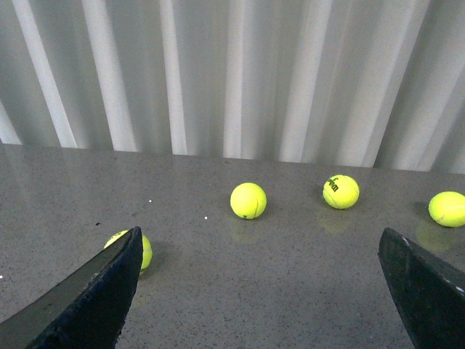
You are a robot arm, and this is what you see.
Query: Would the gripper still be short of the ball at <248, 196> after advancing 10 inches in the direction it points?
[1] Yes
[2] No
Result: [1] Yes
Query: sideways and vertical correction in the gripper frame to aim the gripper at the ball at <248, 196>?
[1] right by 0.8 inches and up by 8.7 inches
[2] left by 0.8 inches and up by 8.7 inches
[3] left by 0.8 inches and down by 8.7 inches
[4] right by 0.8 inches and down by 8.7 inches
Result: [4] right by 0.8 inches and down by 8.7 inches
